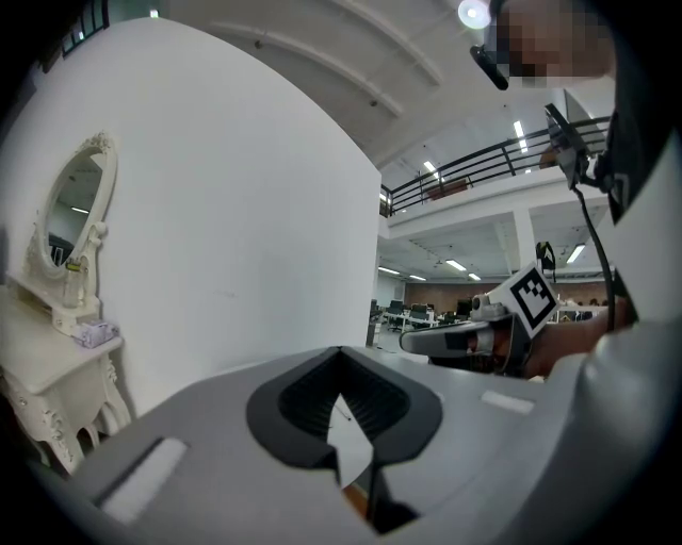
distance camera to the spot at pixel x=478, y=258 (centimeters) = 378
depth at the spot at pixel x=250, y=230 (centimeters) = 64
the spot at pixel x=387, y=290 depth from viewpoint (centimeters) = 579
estimated depth of the spot at pixel x=204, y=327 (centimeters) = 52
